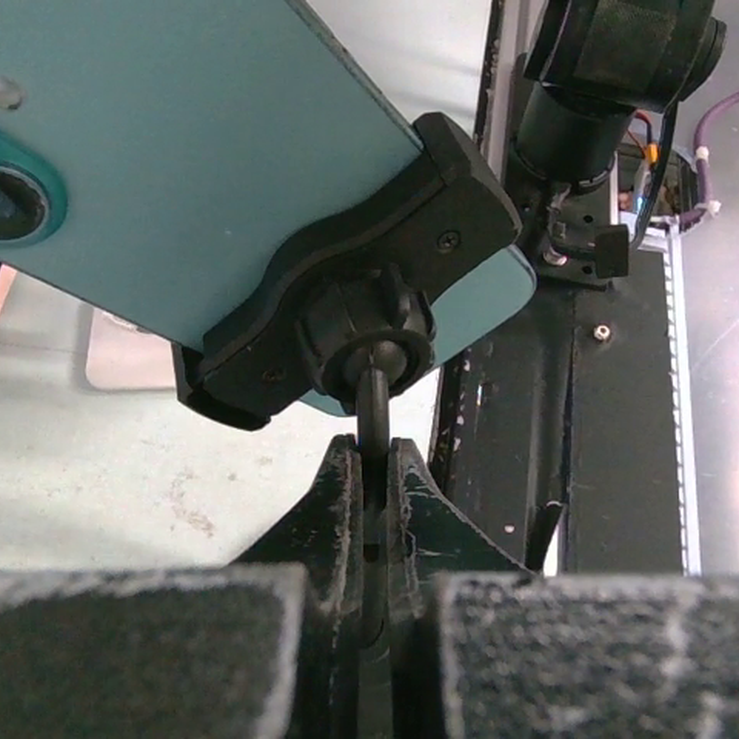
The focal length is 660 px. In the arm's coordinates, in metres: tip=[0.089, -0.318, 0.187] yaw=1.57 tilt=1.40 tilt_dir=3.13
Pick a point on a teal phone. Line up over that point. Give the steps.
Teal phone: at (120, 139)
Going straight down, the gripper lands at: (380, 449)
Offset right in the image ~ -0.047 m
Offset up in the image ~ 0.026 m
Image right, in the arm's axes = (cos(yaw), sin(yaw)) = (cos(1.57), sin(1.57)) = (0.001, 1.000)
Image up, in the arm's axes = (-sin(yaw), cos(yaw)) = (-1.000, 0.001)
Move = offset right * image right + offset up * image up = -0.047 * (0.001, 1.000) + 0.026 * (-1.000, 0.001) = (-0.026, -0.047) m
Goal = tip + move = (0.089, -0.318) + (-0.026, -0.047) = (0.063, -0.365) m
Length of the move = sqrt((-0.026)**2 + (-0.047)**2) = 0.054 m
Lined up before the move (within 0.02 m)? 0.054 >= 0.02, so no
